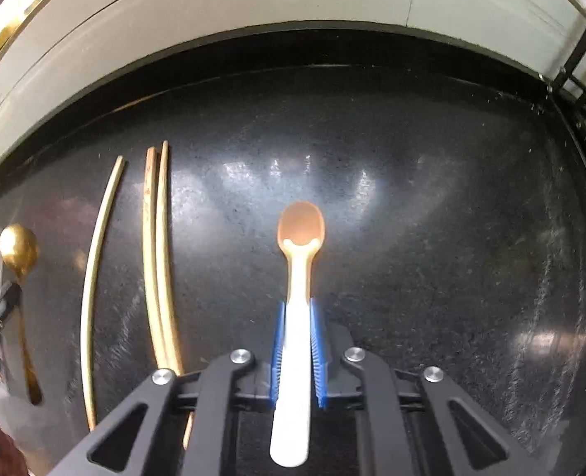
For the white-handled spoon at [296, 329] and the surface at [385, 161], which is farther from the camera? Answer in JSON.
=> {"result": "surface at [385, 161]"}
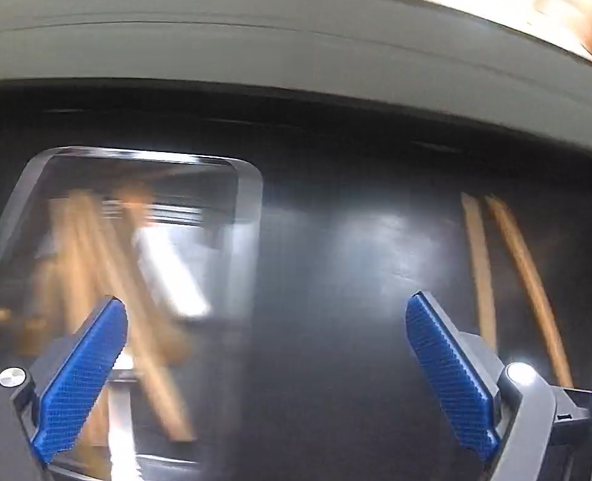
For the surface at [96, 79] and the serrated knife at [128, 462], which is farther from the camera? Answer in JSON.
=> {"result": "surface at [96, 79]"}
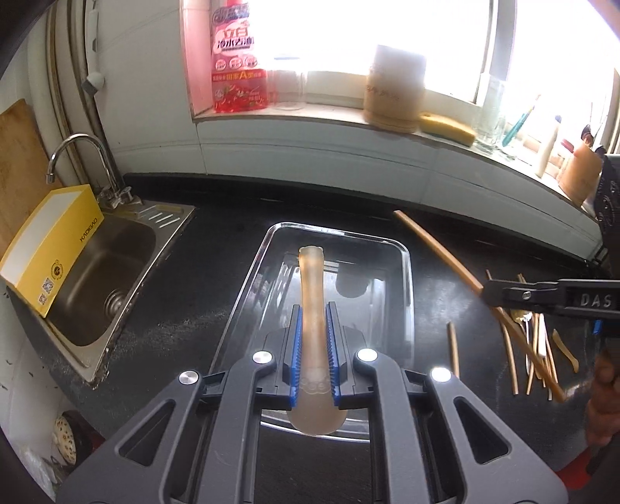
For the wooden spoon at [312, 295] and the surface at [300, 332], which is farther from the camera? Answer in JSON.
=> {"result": "wooden spoon at [312, 295]"}
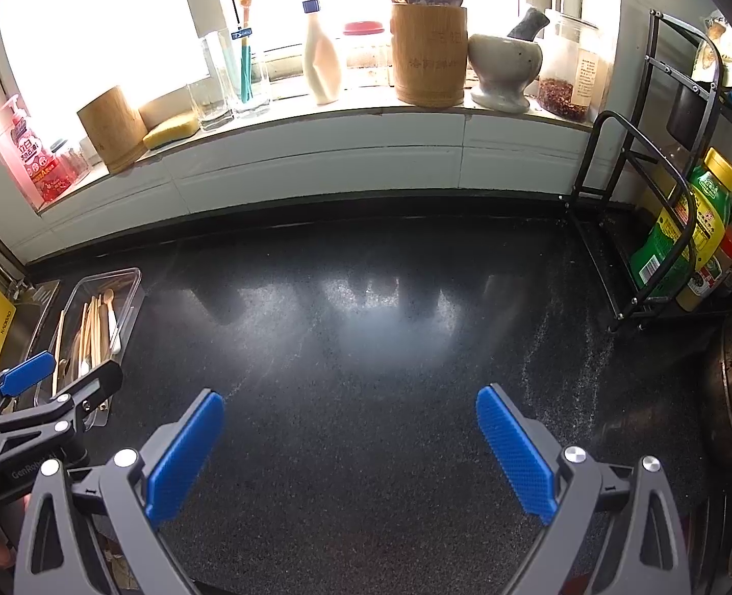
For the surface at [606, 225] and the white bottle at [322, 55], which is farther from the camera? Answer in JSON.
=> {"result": "surface at [606, 225]"}
